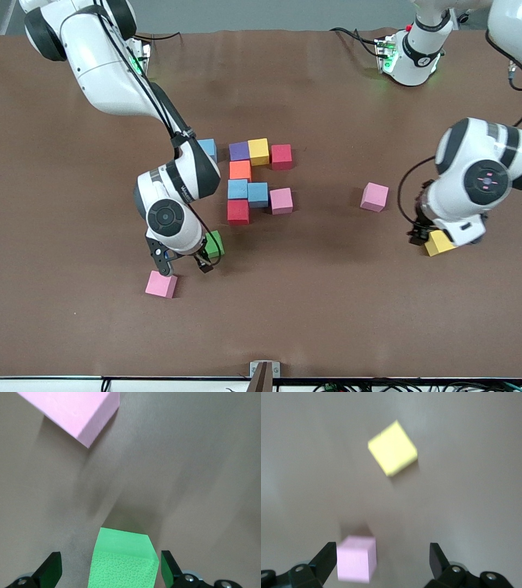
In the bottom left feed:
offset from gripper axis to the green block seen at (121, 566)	right 0.010 metres and down 0.005 metres
